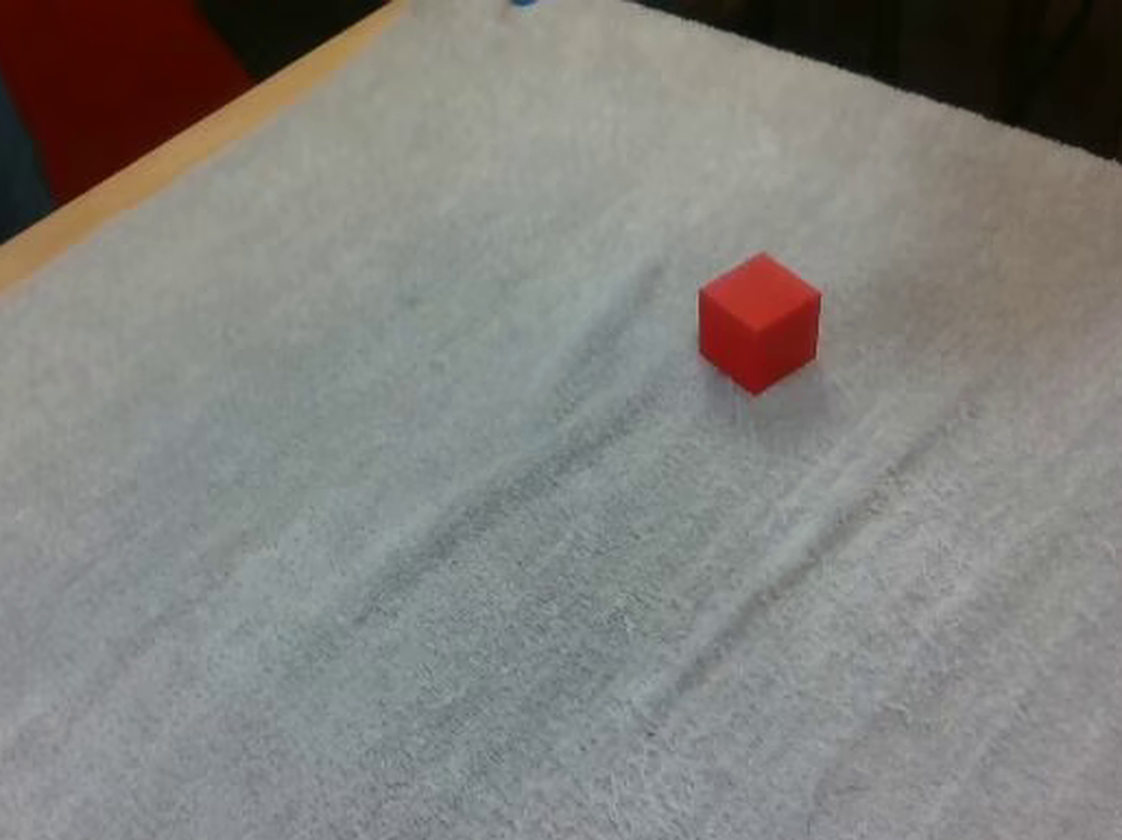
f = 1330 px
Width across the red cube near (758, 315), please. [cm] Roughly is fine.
6
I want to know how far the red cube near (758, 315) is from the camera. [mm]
607
